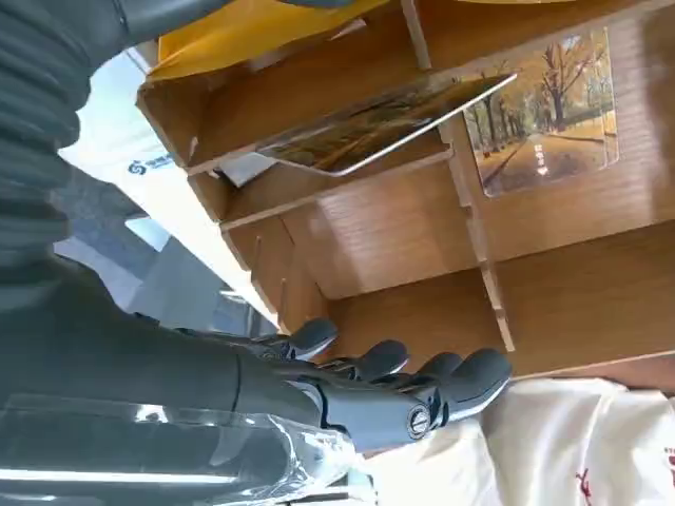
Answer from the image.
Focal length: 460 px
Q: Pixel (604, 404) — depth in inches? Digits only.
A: 25.7
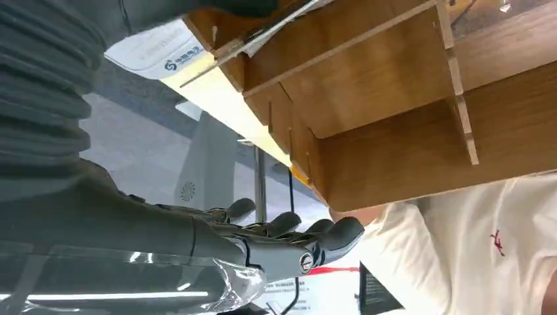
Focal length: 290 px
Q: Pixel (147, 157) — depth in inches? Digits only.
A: 81.5
